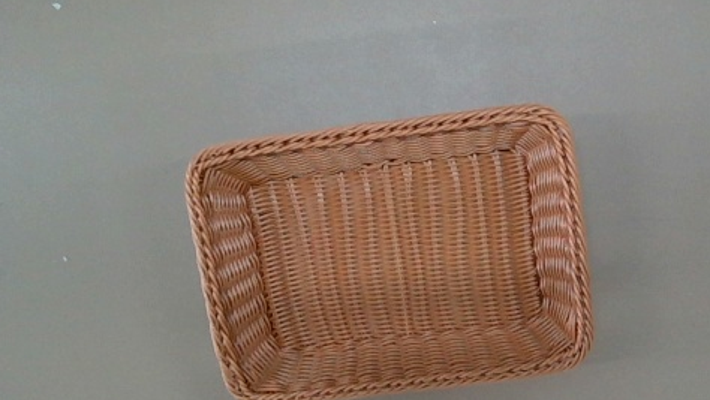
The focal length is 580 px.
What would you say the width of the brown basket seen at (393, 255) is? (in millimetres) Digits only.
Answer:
330
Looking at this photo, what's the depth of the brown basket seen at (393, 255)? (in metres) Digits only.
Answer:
0.567
